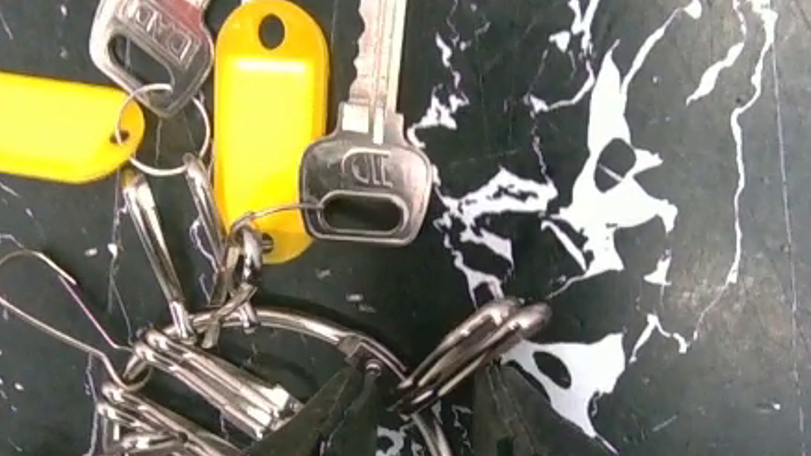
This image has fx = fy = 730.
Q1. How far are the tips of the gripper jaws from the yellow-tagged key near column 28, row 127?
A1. Estimated at 0.086 meters.

